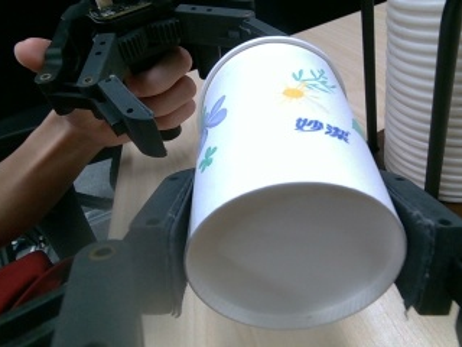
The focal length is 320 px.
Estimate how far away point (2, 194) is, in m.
0.256
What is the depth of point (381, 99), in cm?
28.1
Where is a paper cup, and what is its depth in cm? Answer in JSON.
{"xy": [296, 242], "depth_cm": 6.2}
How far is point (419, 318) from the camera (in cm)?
13.8
